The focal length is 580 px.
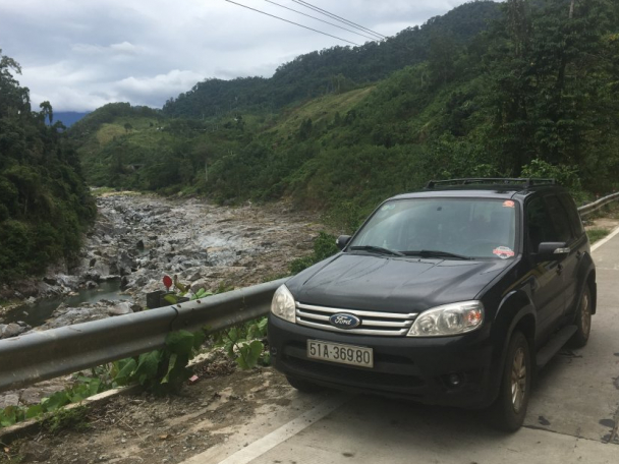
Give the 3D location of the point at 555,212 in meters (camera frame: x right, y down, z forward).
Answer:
(2.36, -0.19, 5.58)

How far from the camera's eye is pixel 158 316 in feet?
15.3

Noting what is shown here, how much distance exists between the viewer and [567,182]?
18895 mm

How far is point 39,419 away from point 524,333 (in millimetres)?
3473

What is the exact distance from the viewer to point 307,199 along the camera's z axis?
57726mm

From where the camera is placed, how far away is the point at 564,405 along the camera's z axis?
4.41 meters

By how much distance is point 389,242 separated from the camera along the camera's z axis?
16.3ft

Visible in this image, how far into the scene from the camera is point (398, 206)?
5.34 m

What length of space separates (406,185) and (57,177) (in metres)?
44.5

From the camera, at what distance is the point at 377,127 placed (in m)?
70.9

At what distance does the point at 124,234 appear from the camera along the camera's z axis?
58.7 meters

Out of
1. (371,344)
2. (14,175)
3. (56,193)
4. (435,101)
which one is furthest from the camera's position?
(435,101)

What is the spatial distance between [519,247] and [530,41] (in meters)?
19.9

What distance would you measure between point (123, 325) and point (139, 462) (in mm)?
1117

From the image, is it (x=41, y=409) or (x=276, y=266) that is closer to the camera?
(x=41, y=409)

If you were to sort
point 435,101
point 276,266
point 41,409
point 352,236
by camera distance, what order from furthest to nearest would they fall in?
point 435,101, point 276,266, point 352,236, point 41,409

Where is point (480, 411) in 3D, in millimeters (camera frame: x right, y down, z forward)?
(1207, 1272, 4122)

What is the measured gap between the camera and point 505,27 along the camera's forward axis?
24.7m

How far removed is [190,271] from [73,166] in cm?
5677

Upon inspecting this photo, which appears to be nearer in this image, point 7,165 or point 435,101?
point 7,165

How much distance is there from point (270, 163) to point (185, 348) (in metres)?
75.2

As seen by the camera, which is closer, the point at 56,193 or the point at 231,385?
the point at 231,385

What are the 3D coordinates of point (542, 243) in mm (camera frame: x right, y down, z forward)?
(1833, 93, 4591)
